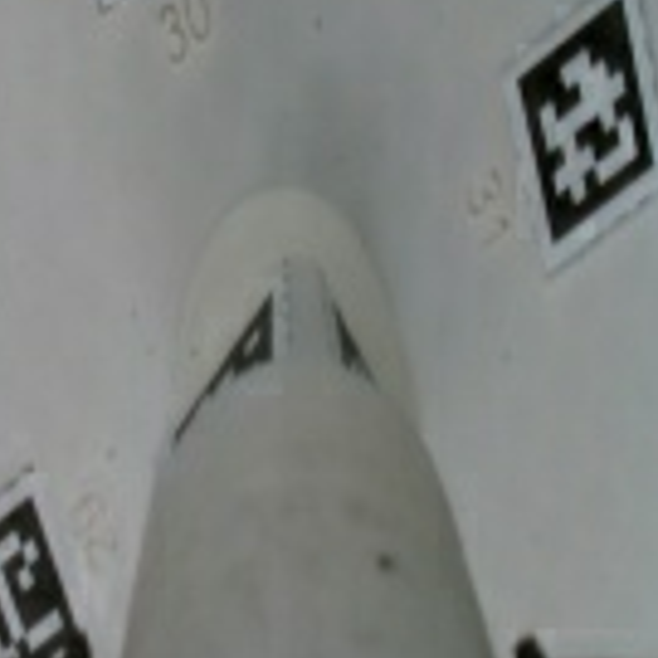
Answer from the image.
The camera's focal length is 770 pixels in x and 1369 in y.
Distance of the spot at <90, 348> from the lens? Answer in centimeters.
14.8 centimeters
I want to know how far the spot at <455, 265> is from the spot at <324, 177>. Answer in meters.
0.028 meters
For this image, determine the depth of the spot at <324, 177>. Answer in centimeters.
14.7 centimeters
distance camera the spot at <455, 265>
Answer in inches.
6.0 inches
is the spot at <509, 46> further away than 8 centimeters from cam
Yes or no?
yes
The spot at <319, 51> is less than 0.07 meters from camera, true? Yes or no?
no
